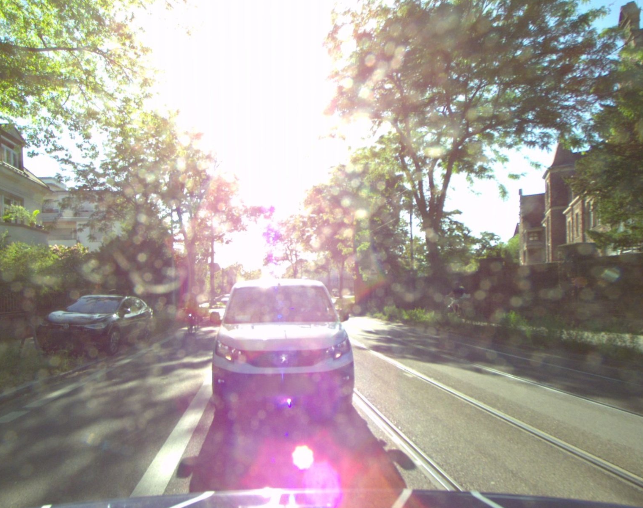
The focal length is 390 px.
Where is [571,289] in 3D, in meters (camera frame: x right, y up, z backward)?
(8.13, -1.27, -13.73)

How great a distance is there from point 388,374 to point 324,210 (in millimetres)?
23310

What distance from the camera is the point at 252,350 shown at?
170 inches

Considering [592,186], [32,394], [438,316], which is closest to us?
[32,394]

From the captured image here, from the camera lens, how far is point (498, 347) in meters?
11.4

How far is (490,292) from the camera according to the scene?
18239 millimetres

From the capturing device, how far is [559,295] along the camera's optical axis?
14377mm

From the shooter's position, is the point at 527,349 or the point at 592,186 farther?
the point at 592,186

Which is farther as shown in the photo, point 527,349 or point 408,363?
point 527,349

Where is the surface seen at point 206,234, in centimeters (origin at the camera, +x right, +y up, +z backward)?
(-1253, 195, -4035)

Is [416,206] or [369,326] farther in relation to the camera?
[369,326]

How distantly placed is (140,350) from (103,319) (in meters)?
2.19

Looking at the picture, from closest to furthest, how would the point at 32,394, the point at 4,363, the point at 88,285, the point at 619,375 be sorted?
the point at 32,394 < the point at 4,363 < the point at 619,375 < the point at 88,285

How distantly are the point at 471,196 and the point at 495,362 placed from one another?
40.1 feet

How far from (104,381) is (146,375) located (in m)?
0.84

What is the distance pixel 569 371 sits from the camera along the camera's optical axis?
8.24 m

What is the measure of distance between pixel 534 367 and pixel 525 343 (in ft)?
8.27

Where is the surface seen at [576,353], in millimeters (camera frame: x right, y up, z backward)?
(5528, -2238, -9007)

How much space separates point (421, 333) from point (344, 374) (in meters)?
11.4

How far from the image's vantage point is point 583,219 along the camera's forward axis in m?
46.6

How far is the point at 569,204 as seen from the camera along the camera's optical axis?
60.0m

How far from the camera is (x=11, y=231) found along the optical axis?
57.8 ft

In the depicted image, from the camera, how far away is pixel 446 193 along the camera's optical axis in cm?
1501
